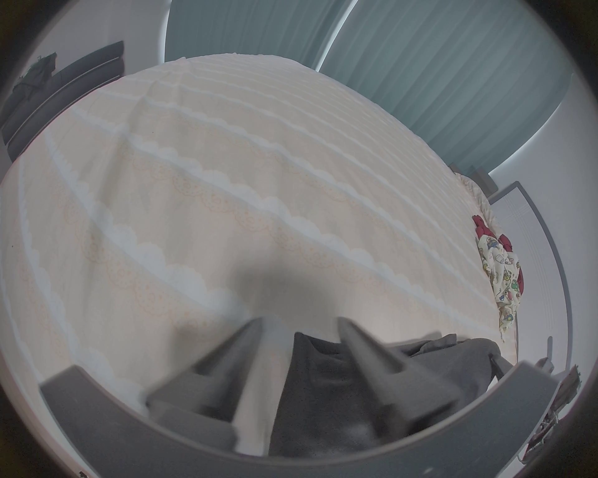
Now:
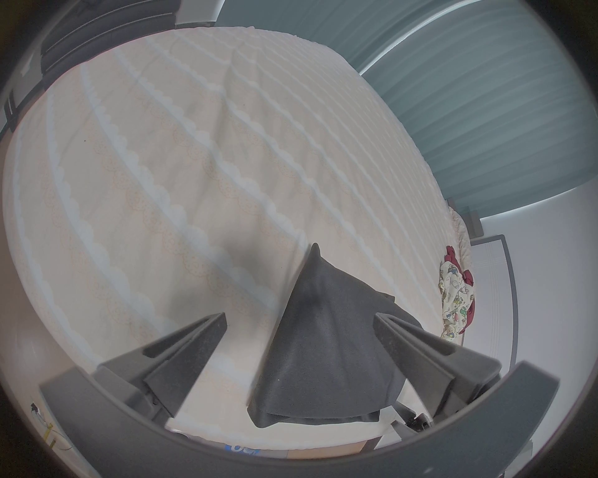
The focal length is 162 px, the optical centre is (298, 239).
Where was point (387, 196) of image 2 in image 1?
[397, 184]
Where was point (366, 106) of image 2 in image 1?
[331, 94]
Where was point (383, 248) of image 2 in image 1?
[419, 263]
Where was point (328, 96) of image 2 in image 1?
[280, 91]
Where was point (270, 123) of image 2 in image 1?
[189, 141]
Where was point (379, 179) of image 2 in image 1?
[378, 165]
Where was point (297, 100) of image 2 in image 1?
[235, 102]
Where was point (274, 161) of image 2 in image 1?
[193, 193]
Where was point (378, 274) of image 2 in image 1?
[424, 307]
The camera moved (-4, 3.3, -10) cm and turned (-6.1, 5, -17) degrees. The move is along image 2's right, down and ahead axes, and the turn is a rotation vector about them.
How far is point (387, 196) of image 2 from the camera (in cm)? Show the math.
Same point in image 1: (397, 184)
Lens distortion: too large to triangulate
Depth by eye ~ 34.3 cm
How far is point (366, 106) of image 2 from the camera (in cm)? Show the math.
Same point in image 1: (331, 94)
Lens distortion: too large to triangulate
Depth by eye ~ 47.0 cm
